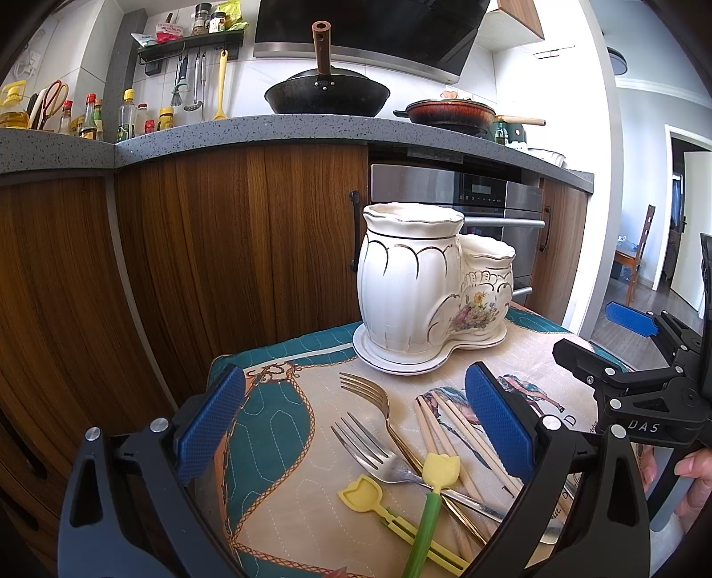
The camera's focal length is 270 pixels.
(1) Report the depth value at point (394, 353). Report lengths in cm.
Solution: 24.1 cm.
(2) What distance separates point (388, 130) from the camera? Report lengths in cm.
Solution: 42.0 cm.
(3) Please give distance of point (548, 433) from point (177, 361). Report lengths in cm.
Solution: 59.0 cm.
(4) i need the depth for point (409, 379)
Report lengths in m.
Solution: 0.250 m.
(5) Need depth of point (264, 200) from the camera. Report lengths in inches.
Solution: 16.6 in.
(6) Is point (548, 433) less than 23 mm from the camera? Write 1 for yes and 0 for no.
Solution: 0
